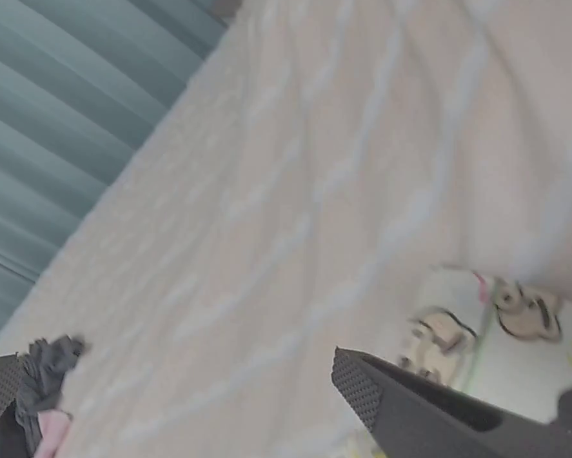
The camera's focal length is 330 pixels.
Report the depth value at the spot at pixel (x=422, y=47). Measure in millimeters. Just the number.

203

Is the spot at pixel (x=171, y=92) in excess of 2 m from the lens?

no

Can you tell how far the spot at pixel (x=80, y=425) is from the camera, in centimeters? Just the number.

37.9

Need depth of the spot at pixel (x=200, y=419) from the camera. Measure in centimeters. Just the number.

27.0

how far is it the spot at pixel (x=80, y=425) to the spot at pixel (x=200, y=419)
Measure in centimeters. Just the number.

26.2

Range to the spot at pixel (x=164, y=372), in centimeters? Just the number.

32.3

